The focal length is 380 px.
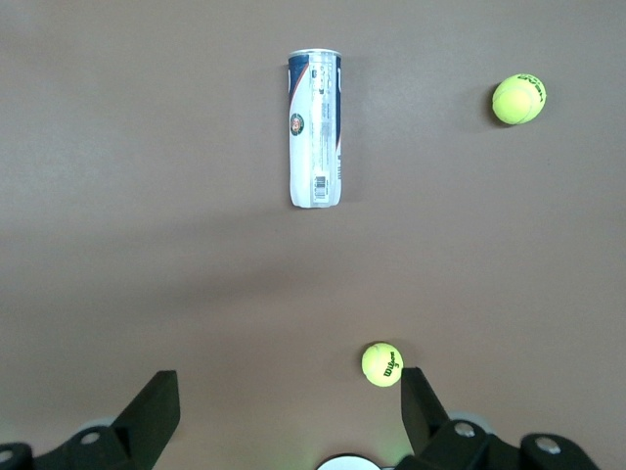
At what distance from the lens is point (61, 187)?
1.983 feet

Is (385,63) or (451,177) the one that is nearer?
(385,63)

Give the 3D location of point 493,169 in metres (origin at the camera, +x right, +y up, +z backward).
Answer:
(0.276, 0.103, -0.584)

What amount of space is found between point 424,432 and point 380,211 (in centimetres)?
49.9

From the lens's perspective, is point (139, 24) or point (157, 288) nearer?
point (139, 24)

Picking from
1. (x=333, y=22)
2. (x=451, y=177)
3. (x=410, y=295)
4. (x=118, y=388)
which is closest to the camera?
(x=333, y=22)

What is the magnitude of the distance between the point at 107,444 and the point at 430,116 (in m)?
0.57

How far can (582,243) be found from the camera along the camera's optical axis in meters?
0.61

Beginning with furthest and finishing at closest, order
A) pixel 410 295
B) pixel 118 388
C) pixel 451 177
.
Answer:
pixel 118 388, pixel 410 295, pixel 451 177

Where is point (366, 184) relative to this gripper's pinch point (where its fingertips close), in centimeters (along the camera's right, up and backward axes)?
(9.1, 14.1, -43.1)

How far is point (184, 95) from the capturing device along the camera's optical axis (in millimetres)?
568

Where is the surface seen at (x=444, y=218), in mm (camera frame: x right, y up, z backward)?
(206, 28, -603)

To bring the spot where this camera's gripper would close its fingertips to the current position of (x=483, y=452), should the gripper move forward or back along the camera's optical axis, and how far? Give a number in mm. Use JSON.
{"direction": "back", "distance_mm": 67}

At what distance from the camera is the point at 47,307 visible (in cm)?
65.4

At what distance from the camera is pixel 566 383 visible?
0.67m

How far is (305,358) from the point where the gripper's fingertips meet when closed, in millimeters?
526

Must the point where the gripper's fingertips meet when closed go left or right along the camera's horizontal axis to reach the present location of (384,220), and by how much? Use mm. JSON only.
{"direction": "right", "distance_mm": 122}

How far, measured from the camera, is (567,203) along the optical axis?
0.59 m

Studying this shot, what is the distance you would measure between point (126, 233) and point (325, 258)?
329mm

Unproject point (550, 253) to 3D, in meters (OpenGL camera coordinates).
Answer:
(0.382, -0.027, -0.611)

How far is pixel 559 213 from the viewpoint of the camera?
0.60m

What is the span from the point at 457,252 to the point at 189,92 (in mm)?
488

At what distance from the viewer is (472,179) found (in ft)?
1.93

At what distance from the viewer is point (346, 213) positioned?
1.987 feet

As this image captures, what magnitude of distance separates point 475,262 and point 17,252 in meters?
0.77

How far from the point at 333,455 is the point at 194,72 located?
27.94 inches

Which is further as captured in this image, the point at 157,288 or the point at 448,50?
the point at 157,288
